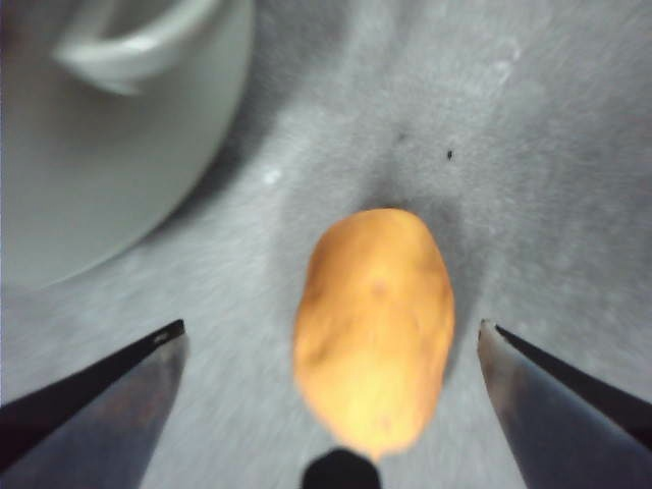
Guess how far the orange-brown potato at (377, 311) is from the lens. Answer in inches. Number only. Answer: 5.8
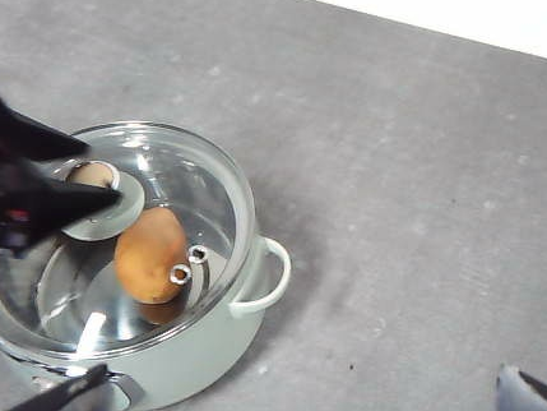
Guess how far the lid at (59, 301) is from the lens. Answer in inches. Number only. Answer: 21.8
